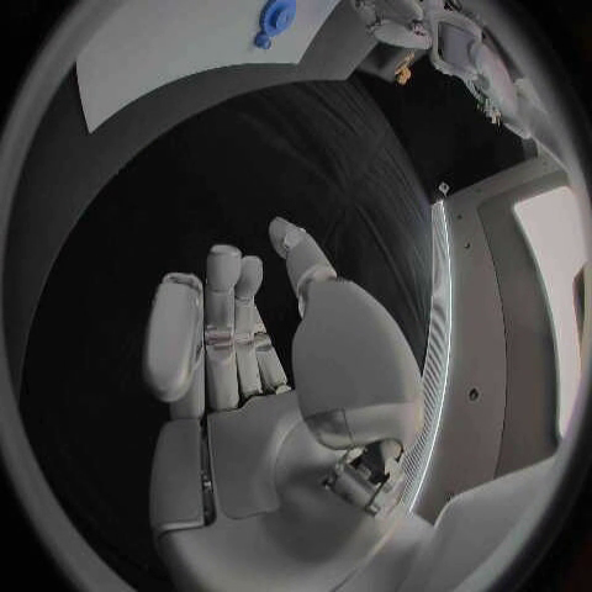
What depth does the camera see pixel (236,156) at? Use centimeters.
63.5 cm
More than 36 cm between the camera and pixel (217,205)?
yes
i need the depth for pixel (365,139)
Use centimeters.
115.0 cm
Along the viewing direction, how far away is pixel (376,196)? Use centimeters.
111.7 cm
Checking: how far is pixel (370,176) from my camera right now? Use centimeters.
110.7 cm
